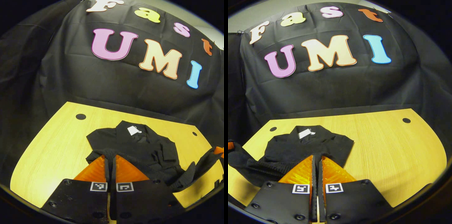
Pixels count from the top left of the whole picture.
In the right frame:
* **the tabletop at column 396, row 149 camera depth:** 323 millimeters
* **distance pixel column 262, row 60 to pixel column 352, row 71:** 786 millimeters
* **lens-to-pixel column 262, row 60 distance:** 621 millimeters
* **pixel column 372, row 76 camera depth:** 722 millimeters
